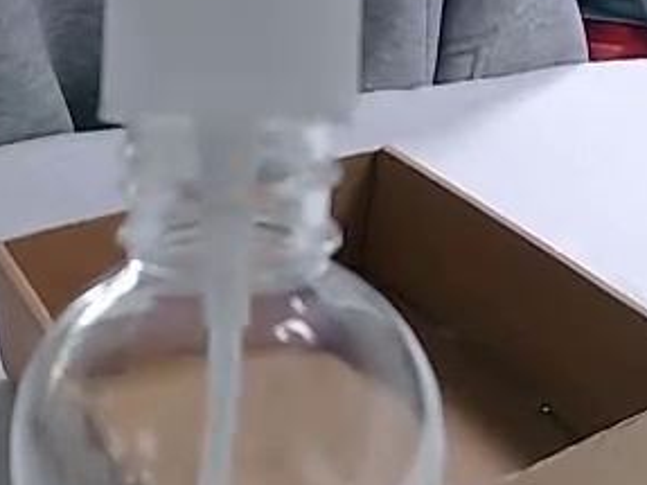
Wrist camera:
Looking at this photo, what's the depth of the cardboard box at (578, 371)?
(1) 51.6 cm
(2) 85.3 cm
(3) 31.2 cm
3
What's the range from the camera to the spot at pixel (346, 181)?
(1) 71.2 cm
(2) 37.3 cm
2
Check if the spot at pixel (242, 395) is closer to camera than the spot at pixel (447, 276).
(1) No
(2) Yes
2
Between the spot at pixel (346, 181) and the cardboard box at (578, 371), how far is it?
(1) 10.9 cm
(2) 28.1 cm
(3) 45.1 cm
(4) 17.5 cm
1
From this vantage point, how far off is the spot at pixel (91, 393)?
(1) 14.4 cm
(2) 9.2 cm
2
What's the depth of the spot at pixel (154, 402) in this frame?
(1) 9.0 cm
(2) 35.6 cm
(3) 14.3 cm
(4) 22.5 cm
1
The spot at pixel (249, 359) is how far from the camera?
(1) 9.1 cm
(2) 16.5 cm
1
